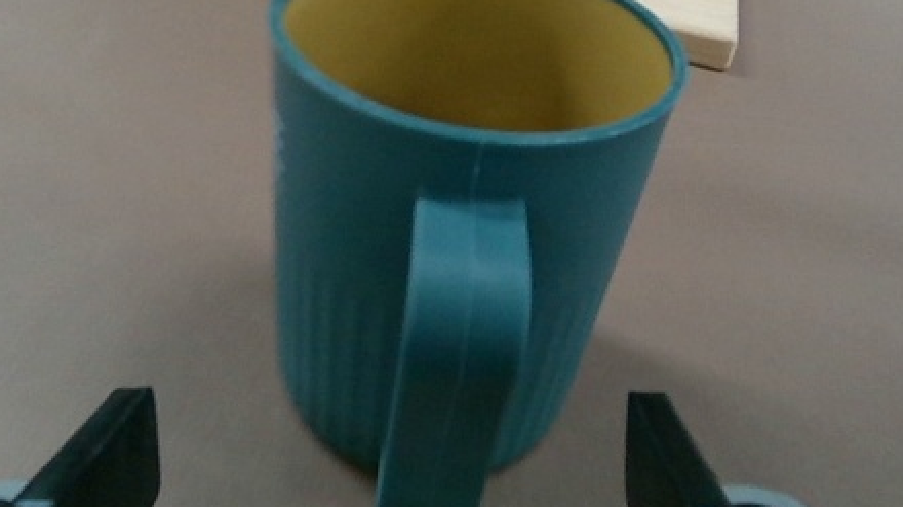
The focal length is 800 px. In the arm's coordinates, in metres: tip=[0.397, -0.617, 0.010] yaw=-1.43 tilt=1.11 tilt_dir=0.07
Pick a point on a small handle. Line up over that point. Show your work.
Small handle: pixel (468, 271)
Going straight down, the gripper lands at: (391, 436)
Gap right in the picture ~ 0.007 m
Gap up in the picture ~ -0.017 m, after correcting for the viewing angle (in raw pixels, the point is above the landing spot)
Picture right, in the arm's axes = (cos(yaw), sin(yaw)) = (cos(-1.43), sin(-1.43)) = (0.140, -0.990)
Picture up, in the arm's axes = (-sin(yaw), cos(yaw)) = (0.990, 0.140)
Move = gap right * picture right + gap up * picture up = 0.007 * (0.140, -0.990) + (-0.017) * (0.990, 0.140) = (-0.016, -0.009) m
New position = tip + move = (0.397, -0.617) + (-0.016, -0.009) = (0.381, -0.626) m
Distance to move = sqrt((-0.016)**2 + (-0.009)**2) = 0.018 m
Lined up before moving (within 0.02 m)? 0.018 < 0.02, so yes
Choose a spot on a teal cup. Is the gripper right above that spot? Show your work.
Teal cup: pixel (473, 101)
Going straight down, the gripper lands at: (391, 436)
Gap right in the picture ~ 0.014 m
Gap up in the picture ~ 0.072 m
Picture right, in the arm's axes = (cos(yaw), sin(yaw)) = (cos(-1.43), sin(-1.43)) = (0.140, -0.990)
Picture up, in the arm's axes = (-sin(yaw), cos(yaw)) = (0.990, 0.140)
Move = gap right * picture right + gap up * picture up = 0.014 * (0.140, -0.990) + 0.072 * (0.990, 0.140) = (0.073, -0.004) m
New position = tip + move = (0.397, -0.617) + (0.073, -0.004) = (0.470, -0.621) m
Distance to move = sqrt(0.073**2 + (-0.004)**2) = 0.073 m
Lined up (within 0.02 m)? 0.073 >= 0.02, so no
